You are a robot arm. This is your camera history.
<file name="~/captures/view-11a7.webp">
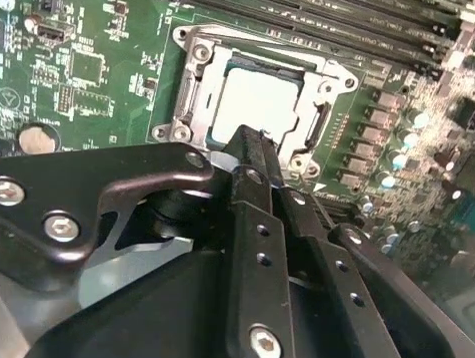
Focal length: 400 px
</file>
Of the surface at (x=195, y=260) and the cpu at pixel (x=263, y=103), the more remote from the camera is the cpu at pixel (x=263, y=103).
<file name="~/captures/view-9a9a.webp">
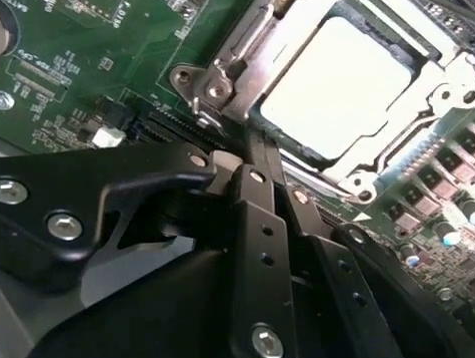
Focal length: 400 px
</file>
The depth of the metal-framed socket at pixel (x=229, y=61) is 0.14 m.
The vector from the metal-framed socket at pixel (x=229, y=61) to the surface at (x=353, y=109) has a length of 0.05 m.
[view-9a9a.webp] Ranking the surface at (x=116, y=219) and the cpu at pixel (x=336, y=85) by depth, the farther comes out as the cpu at pixel (x=336, y=85).
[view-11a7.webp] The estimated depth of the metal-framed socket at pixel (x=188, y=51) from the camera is 0.20 m.
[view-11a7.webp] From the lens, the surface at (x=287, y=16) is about 0.20 m away.
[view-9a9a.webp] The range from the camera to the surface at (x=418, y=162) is 0.17 m.
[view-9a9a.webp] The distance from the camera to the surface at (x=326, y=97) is 0.14 m.
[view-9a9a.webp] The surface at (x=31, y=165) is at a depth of 0.08 m.
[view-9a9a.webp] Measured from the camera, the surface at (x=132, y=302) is 0.07 m away.
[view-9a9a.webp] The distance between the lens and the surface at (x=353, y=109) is 0.15 m.
